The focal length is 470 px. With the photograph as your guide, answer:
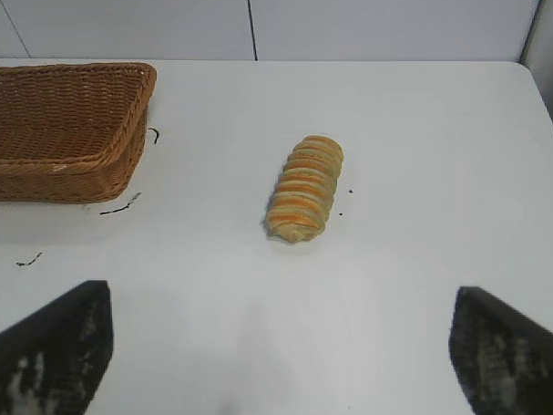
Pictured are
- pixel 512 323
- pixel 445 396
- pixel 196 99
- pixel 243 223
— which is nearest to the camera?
pixel 512 323

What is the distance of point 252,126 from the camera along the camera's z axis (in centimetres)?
59.4

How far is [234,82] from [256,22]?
0.094 metres

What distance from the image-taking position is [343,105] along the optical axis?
24.29 inches

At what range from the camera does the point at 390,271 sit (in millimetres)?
417

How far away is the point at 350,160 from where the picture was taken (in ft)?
1.750

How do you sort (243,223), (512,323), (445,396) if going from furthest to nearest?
(243,223), (445,396), (512,323)

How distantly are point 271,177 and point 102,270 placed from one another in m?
0.198

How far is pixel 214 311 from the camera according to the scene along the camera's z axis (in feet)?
1.306

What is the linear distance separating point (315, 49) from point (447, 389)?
1.689 feet

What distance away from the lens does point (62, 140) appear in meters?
0.591

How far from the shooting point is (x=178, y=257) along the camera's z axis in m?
0.442

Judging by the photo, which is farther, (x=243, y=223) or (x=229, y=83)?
(x=229, y=83)

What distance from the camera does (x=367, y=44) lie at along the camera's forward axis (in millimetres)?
679

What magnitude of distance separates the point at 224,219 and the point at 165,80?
0.312 m

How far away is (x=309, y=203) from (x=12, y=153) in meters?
0.387

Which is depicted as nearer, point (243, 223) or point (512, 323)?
point (512, 323)

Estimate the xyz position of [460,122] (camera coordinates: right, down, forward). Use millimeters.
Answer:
(227, -105, 573)

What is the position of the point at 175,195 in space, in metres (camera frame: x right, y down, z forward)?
(-0.109, -0.013, 0.507)

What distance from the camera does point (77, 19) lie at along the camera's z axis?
28.13 inches

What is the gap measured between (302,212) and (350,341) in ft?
0.394

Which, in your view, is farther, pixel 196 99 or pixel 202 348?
pixel 196 99

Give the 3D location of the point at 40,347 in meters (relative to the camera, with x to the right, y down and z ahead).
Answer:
(-0.044, 0.026, 0.089)
